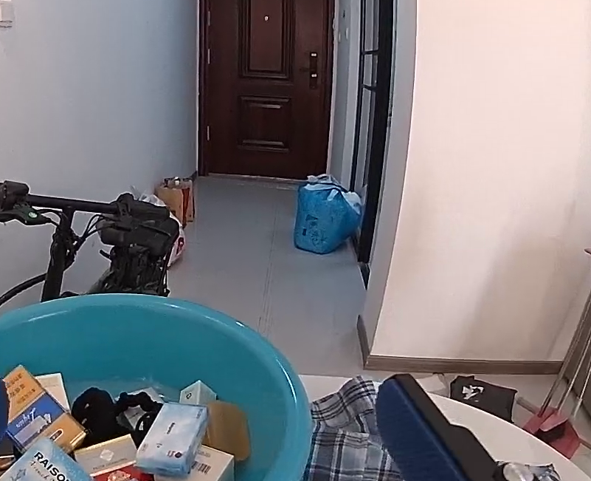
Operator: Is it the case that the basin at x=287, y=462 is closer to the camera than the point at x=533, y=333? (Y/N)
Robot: Y
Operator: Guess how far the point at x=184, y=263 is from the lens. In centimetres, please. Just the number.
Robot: 250.5
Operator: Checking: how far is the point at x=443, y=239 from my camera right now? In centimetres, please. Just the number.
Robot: 157.4
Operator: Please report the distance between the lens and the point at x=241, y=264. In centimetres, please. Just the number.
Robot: 255.1
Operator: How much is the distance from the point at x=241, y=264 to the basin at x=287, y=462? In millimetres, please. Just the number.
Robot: 2275
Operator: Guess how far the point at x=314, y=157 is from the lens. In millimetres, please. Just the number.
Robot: 4176
